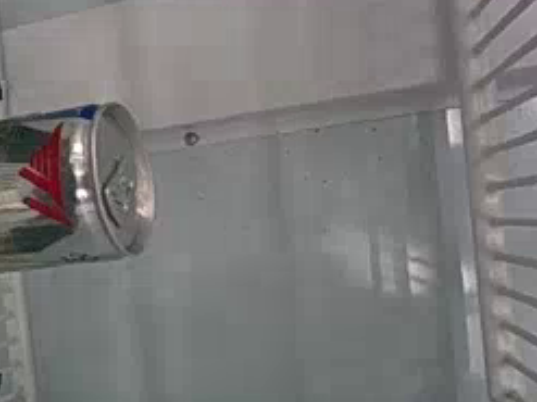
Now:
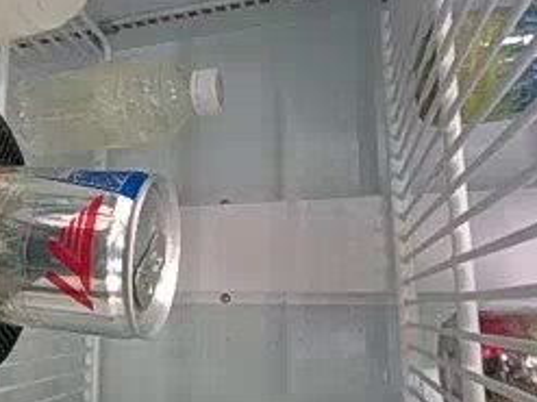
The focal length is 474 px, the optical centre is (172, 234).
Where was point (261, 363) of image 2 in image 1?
[253, 224]
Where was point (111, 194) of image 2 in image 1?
moved
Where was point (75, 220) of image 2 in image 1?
moved
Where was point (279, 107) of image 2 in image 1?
out of view
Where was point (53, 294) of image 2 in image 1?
moved
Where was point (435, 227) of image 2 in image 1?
out of view
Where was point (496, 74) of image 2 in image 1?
out of view
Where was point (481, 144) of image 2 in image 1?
out of view
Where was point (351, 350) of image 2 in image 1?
[383, 185]
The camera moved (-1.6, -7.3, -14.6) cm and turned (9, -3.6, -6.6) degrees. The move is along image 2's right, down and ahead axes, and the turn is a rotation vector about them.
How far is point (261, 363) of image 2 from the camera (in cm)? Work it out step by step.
Same point in image 1: (253, 224)
Lens distortion: small
With the camera's turn undone = (253, 224) rotated by (-9, 3.6, 6.6) degrees = (281, 310)
Disparity in y = 310 - 363 = -53 px
Pixels from centre = 310 - 234 = 76 px
Depth = (focal length * move down - pixels from centre * move ahead) / disparity = (474 * (-7.3) - 76 * (-14.6)) / (-53) = (-3460.2 - (-1109.6)) / (-53) = -2350.6 / (-53) = 44.4 cm
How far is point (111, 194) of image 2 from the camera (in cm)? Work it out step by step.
Same point in image 1: it moved, so can't triangulate
Estimated depth ≈ 13.3 cm
